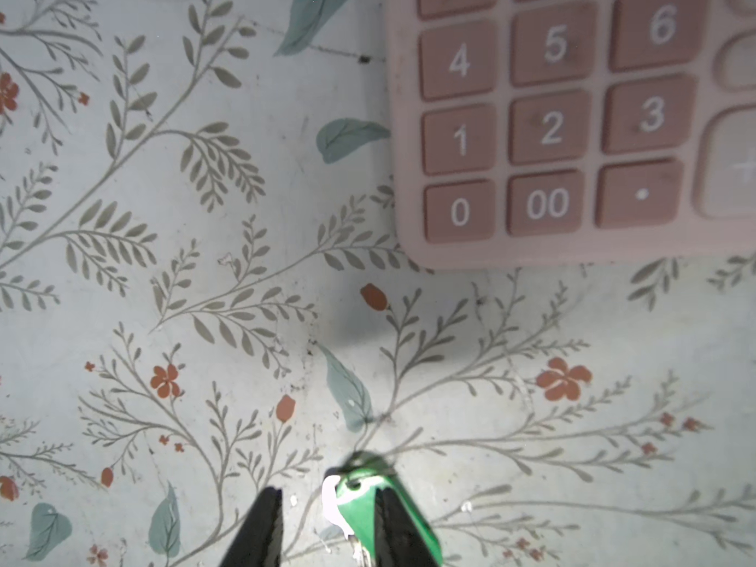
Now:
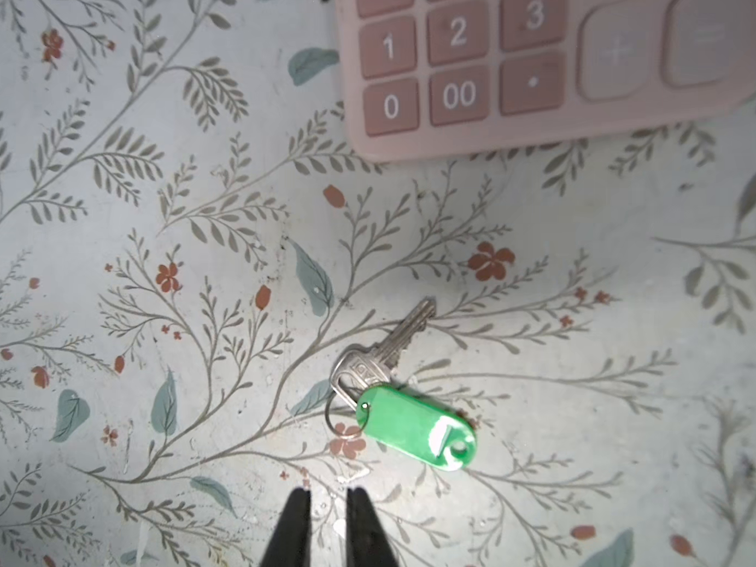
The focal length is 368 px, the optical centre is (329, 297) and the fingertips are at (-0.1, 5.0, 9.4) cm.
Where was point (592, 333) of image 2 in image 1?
[677, 462]
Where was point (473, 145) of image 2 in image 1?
[556, 257]
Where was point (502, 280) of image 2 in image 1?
[576, 401]
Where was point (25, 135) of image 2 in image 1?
out of view
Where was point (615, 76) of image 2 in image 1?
[743, 193]
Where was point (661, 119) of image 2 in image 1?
out of view
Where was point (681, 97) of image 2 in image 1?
out of view
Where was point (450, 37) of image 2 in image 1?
[540, 134]
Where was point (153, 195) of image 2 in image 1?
[144, 284]
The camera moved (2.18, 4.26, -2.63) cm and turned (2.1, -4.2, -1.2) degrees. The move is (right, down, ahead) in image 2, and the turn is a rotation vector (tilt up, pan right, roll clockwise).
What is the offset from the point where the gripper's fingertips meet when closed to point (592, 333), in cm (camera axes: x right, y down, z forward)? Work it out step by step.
Same point in image 1: (677, 462)
Lens distortion: small
Without the rotation = (677, 462) rotated by (-2.1, 4.2, 1.2) degrees = (735, 501)
Parallax in y = 501 − 333 = 168 px
Pixels from centre = 501 − 297 = 204 px
Depth = (focal length × move down − pixels from centre × move ahead) / parallax = (368 × 4.26 − 204 × (-2.63)) / 168 = (1567.68 − (-536.52)) / 168 = 2104.2 / 168 = 12.5 cm
Right of the camera = (x − centre x) × depth / focal length = (592 − 329) × 12.5 / 368 = 8.9 cm
Down from the camera = (y − centre y) × depth / focal length = (333 − 297) × 12.5 / 368 = 1.2 cm
From the fingertips = (right, down, depth) − fingertips = (8.9, 1.2, 12.5) − (-0.1, 5.0, 9.4) = (9.0, -3.8, 3.1) cm
Between the fingers? no
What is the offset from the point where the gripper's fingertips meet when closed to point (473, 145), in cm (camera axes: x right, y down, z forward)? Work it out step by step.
Same point in image 1: (556, 257)
Lens distortion: small
Without the rotation = (556, 257) rotated by (-2.1, 4.2, 1.2) degrees = (595, 274)
Parallax in y = 274 − 145 = 129 px
Pixels from centre = 274 − 297 = -23 px
Depth = (focal length × move down − pixels from centre × move ahead) / parallax = (368 × 4.26 − (-23) × (-2.63)) / 129 = (1567.68 − 60.49) / 129 = 1507.19 / 129 = 11.7 cm
Right of the camera ≈ 4.6 cm
Down from the camera ≈ -4.6 cm
From the fingertips = (right, down, depth) − fingertips = (4.6, -4.6, 11.7) − (-0.1, 5.0, 9.4) = (4.7, -9.6, 2.3) cm
Between the fingers? no
